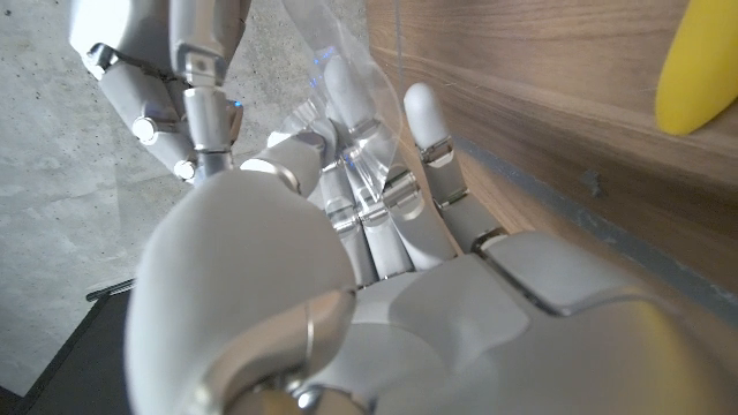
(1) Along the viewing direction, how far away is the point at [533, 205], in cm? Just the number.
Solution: 26.7
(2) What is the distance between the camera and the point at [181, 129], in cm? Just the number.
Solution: 17.5
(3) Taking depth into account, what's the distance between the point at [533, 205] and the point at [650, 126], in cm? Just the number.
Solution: 11.5
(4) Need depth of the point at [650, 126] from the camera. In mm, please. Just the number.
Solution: 160
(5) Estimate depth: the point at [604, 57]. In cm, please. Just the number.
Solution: 17.6
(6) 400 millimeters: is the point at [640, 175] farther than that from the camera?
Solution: No.
